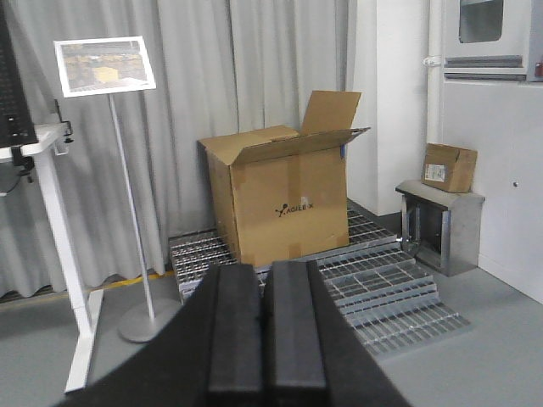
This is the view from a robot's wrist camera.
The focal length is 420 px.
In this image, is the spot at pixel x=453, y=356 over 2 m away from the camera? no
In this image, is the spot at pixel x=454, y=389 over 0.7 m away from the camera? yes
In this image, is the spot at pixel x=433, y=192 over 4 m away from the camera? no
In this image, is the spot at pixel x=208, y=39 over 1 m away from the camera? yes
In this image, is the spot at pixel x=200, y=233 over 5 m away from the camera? no
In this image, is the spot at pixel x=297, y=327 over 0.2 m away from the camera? no
